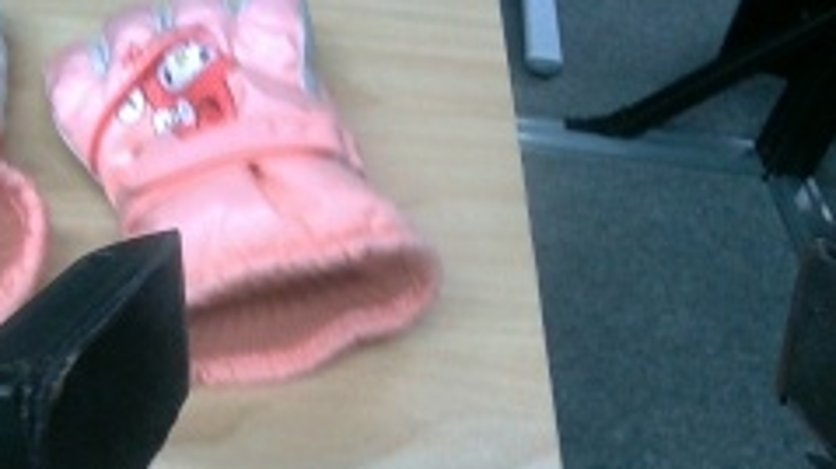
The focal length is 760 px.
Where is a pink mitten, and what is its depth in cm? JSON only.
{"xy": [194, 120], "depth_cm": 25.2}
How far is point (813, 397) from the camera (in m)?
0.089
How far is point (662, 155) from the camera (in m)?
1.301
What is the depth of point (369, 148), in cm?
31.7
